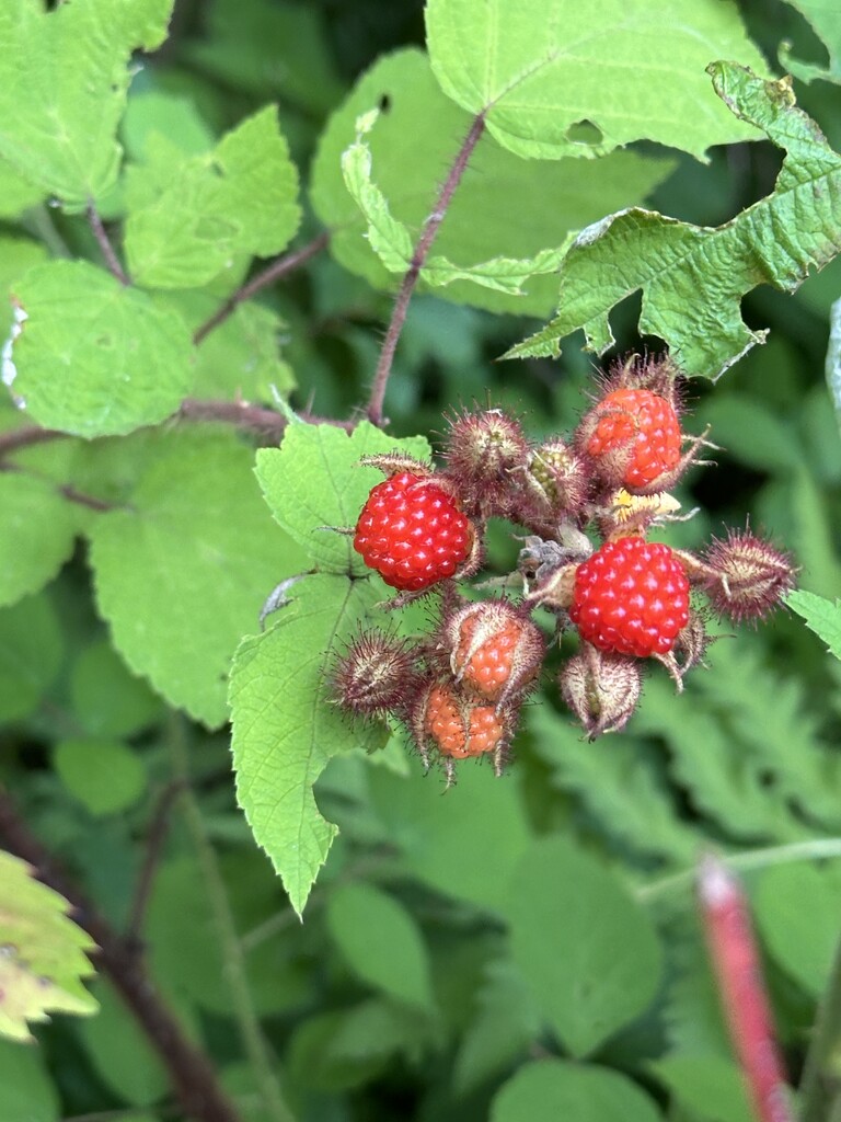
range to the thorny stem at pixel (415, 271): 8 in
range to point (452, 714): 7 in
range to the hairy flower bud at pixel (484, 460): 7 in
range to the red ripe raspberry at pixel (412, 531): 7 in
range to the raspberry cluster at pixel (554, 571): 7 in
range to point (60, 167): 9 in
